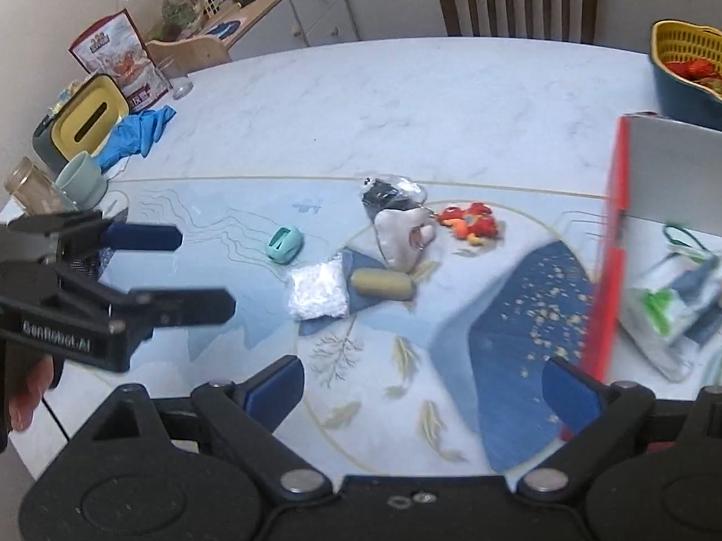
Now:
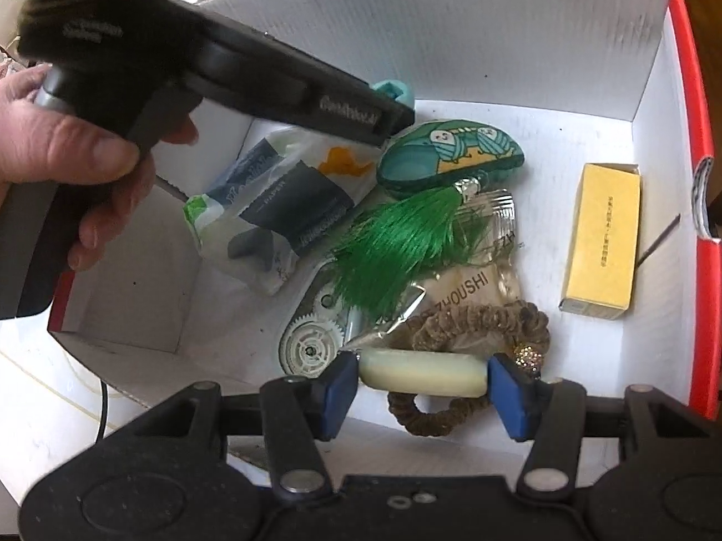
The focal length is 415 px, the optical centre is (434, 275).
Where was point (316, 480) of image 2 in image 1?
on the gripper
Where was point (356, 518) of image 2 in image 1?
on the gripper
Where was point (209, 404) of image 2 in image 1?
on the gripper
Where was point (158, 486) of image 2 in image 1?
on the gripper
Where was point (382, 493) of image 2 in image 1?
on the gripper
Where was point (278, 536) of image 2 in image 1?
on the gripper
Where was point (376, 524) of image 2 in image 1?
on the gripper
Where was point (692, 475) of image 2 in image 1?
on the gripper
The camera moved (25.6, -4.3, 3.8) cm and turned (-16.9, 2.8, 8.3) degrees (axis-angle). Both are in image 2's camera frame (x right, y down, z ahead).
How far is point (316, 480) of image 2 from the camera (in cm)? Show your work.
In image 1: it moves with the camera, so can't triangulate
Depth: about 5.8 cm
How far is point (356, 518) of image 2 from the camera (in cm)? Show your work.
In image 1: it moves with the camera, so can't triangulate
Depth: about 5.0 cm
